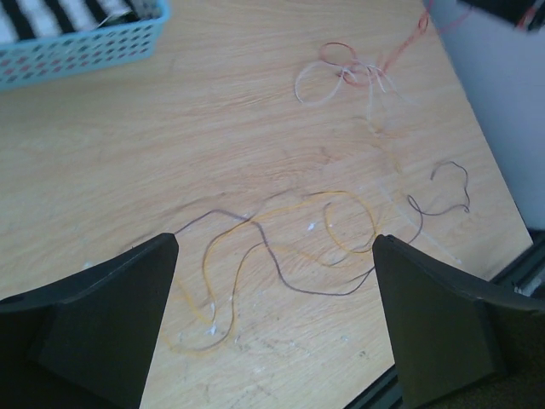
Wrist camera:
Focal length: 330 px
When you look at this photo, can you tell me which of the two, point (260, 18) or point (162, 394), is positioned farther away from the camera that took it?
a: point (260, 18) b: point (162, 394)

a: point (260, 18)

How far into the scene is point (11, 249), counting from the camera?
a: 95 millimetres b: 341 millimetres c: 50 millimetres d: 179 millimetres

b: 341 millimetres

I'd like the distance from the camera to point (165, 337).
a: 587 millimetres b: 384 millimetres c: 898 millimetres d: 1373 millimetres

b: 384 millimetres

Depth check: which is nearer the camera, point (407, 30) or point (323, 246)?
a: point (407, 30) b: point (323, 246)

b: point (323, 246)

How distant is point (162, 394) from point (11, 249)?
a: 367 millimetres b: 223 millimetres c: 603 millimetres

b: 223 millimetres

